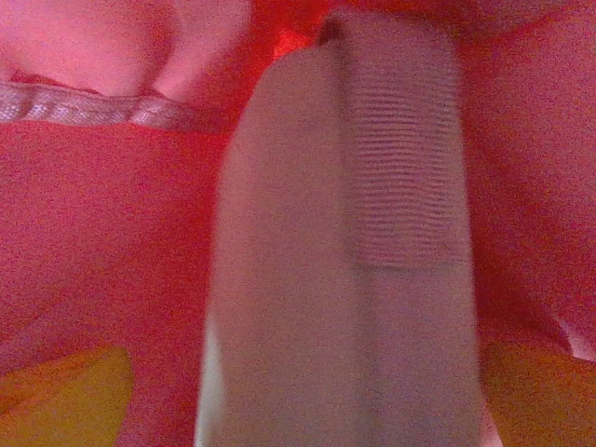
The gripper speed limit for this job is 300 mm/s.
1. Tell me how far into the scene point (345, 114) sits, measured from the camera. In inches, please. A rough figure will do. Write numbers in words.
Three inches.
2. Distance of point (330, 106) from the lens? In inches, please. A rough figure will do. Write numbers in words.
Three inches.
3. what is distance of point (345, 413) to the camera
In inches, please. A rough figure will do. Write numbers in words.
Three inches.
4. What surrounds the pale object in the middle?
It is surrounded by pink fabric with soft folds.
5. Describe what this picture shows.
A grainy close-up shows a pale pinkish band with a ribbed section at its top, in front of pink fabric, with yellow shapes in the two lower corners.
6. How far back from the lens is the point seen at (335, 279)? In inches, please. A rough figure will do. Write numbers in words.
Three inches.
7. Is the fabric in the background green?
No, it is pink.
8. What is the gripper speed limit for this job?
The gripper speed limit is 300 mm/s.
